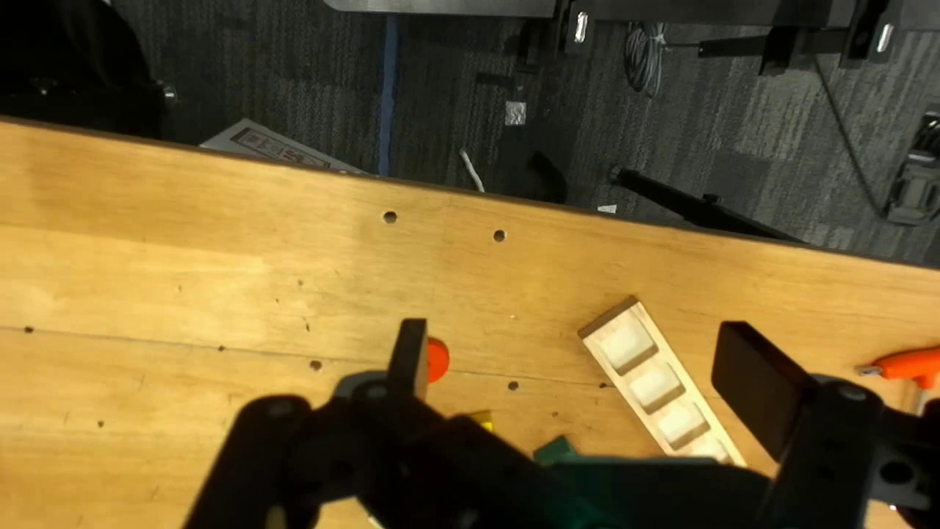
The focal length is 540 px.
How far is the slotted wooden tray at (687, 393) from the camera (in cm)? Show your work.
Actual span ≈ 5.4 cm
Opposite edges: (636, 415), (690, 378)
Apparent span = √((690 − 636)² + (415 − 378)²) = 65 px
Distance from the camera = focal length × actual span ÷ apparent span = 540 × 5.4 ÷ 65 = 44.9 cm
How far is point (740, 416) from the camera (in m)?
0.147
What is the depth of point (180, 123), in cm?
117.1
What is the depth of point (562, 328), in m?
0.424
